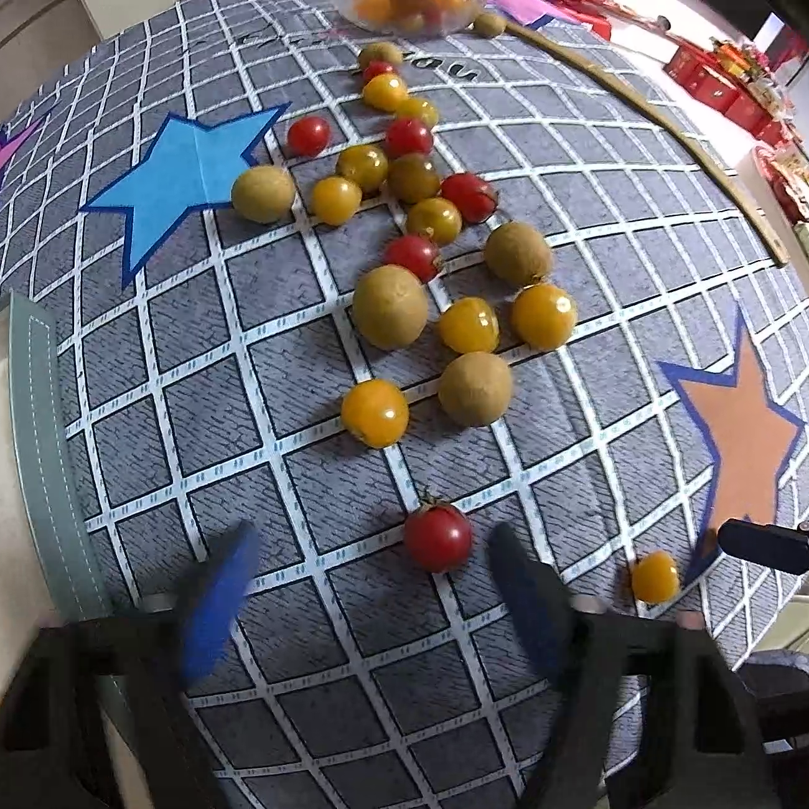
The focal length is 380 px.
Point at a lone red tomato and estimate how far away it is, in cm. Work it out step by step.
Location: (438, 537)
Edges: (414, 561), (463, 514)
Apparent span = sqrt((463 - 414)^2 + (561 - 514)^2) = 68 px
Physical span ≈ 2.1 cm
Depth = focal length * physical span / apparent span = 380 * 2.1 / 68 = 11.7 cm
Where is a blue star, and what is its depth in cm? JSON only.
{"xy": [182, 175], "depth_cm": 14.7}
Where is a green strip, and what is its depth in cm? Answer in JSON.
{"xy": [48, 436], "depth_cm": 11.4}
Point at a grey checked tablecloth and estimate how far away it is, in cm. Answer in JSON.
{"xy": [219, 399], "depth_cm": 13.0}
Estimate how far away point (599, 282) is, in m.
0.14
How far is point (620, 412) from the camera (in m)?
0.13
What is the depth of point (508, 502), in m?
0.12
